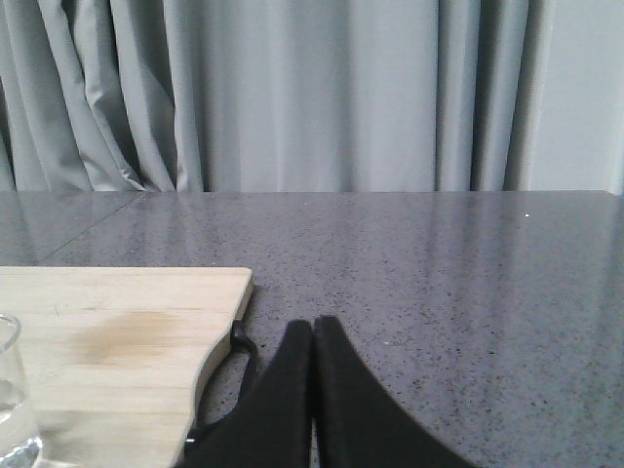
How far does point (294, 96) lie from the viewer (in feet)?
2.173

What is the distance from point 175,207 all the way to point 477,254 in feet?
1.264

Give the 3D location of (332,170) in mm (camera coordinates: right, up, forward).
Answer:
(25, 79, 701)

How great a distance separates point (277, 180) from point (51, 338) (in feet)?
1.485

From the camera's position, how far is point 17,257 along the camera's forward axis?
18.57 inches

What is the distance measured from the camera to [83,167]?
727 millimetres

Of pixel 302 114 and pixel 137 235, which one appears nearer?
pixel 137 235

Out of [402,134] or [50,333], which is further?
[402,134]

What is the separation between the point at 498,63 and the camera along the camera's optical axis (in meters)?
0.641

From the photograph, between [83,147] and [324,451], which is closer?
[324,451]

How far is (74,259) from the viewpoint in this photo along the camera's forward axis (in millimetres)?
465

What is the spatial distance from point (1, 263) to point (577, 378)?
48.8 centimetres

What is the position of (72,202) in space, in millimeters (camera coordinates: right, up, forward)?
(-333, 29, 659)

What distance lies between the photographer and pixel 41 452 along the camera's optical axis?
206 millimetres

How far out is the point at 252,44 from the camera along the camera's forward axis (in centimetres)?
66.5

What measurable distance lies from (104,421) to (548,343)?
0.267 meters

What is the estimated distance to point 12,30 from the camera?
2.090ft

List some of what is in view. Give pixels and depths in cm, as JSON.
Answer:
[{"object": "black loop handle", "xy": [239, 374], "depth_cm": 28.8}]
